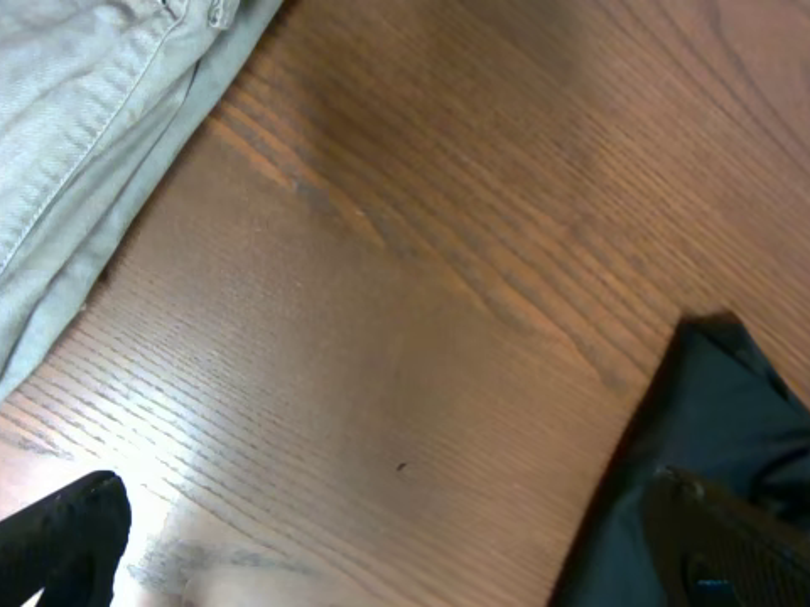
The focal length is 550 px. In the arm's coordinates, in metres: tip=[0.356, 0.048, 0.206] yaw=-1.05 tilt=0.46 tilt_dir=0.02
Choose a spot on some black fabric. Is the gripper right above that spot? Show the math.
Black fabric: pixel (723, 427)
Spot straight below the gripper: (295, 341)
Offset right in the image: about 0.284 m
Offset up in the image: about -0.064 m
Image right, in the arm's axes = (cos(yaw), sin(yaw)) = (cos(-1.05), sin(-1.05)) = (0.498, -0.867)
Image up, in the arm's axes = (-sin(yaw), cos(yaw)) = (0.867, 0.498)
Move = offset right * image right + offset up * image up = 0.284 * (0.498, -0.867) + (-0.064) * (0.867, 0.498) = (0.086, -0.278) m
Target = tip + move = (0.356, 0.048) + (0.086, -0.278) = (0.442, -0.230) m
Length of the move = sqrt(0.086^2 + (-0.278)^2) = 0.291 m
Lined up (within 0.02 m)? 0.291 >= 0.02, so no
